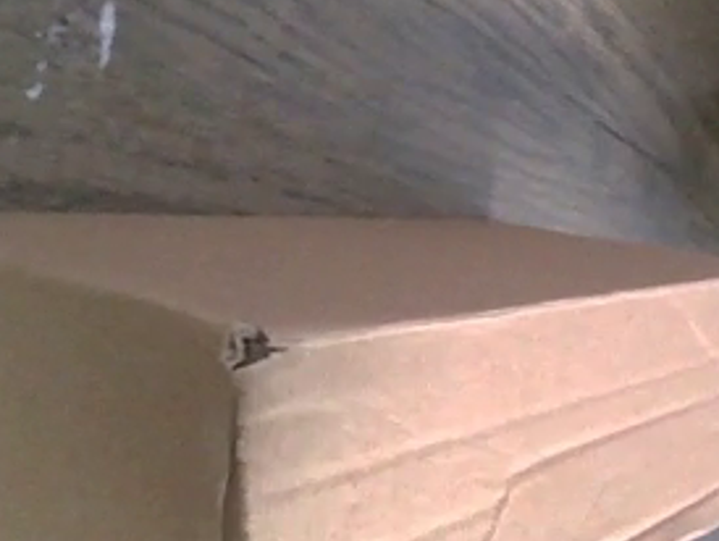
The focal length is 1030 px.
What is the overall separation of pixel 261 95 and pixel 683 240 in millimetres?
248

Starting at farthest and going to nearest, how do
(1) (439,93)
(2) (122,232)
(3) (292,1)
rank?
(1) (439,93) > (3) (292,1) > (2) (122,232)

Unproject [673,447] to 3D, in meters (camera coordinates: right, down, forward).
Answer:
(0.060, 0.034, 0.191)

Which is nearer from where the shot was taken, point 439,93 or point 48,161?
point 48,161

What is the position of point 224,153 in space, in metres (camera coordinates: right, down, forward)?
(-0.027, -0.024, 0.222)

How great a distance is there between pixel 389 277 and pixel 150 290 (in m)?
0.051

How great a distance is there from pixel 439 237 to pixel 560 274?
4.8 cm

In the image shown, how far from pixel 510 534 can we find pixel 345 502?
37mm

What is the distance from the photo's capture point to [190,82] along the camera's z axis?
0.696ft

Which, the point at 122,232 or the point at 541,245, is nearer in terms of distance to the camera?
the point at 122,232

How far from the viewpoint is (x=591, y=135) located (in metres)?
0.340

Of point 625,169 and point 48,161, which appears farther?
point 625,169

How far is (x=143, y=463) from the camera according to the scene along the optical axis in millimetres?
119

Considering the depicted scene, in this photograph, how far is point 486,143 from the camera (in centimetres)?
29.4

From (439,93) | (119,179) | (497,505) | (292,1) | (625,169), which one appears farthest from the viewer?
(625,169)

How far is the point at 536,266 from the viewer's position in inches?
8.03

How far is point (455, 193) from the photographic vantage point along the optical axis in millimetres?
288

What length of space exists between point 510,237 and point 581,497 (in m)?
0.102

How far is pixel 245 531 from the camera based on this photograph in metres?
0.111

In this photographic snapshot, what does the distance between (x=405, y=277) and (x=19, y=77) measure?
0.244 feet

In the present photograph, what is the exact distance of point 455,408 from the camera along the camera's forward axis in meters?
0.138

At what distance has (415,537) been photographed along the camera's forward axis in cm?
13.2

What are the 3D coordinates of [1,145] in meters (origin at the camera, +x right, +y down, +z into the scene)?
(-0.060, -0.021, 0.186)
